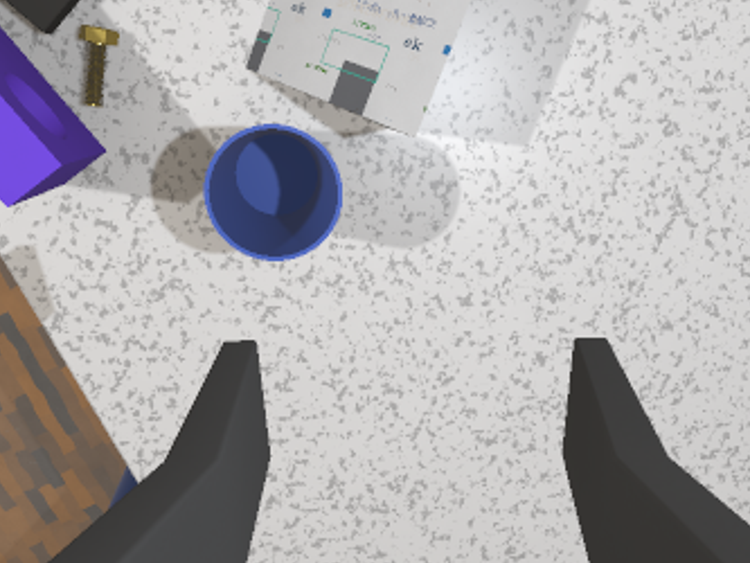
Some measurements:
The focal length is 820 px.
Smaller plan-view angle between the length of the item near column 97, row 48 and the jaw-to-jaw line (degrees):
79 degrees
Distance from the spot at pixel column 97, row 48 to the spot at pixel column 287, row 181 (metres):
0.131 m
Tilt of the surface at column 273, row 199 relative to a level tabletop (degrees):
1 degree
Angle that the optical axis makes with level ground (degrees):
76 degrees
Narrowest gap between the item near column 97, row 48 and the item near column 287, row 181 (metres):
0.079 m
